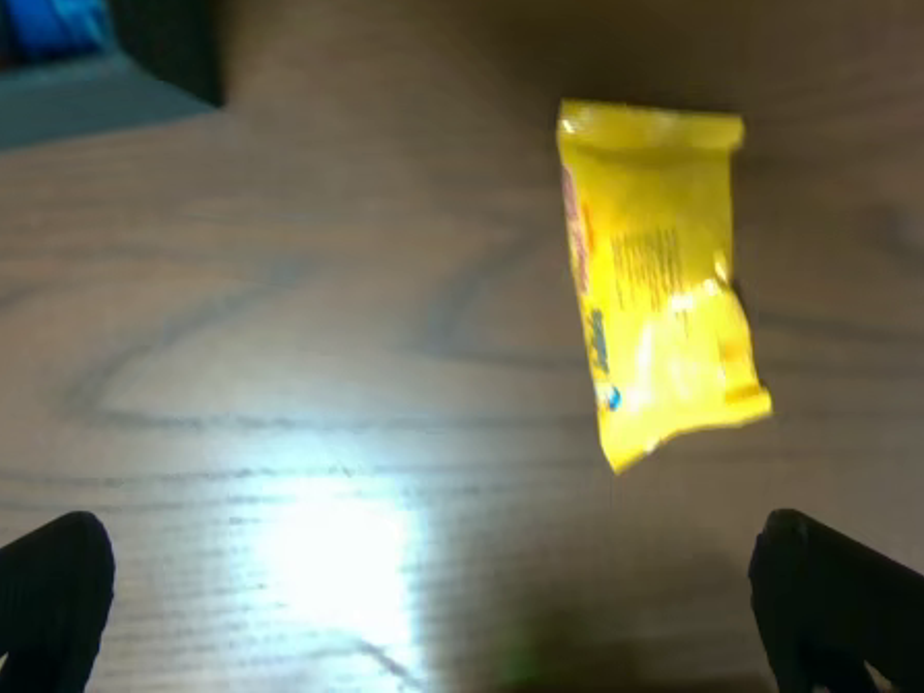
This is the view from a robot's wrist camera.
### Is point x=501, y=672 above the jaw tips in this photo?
No.

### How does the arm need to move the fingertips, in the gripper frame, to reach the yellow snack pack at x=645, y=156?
Right 7.6 cm, up 2.6 cm, forward 16.1 cm.

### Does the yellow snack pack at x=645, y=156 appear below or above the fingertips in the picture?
Above.

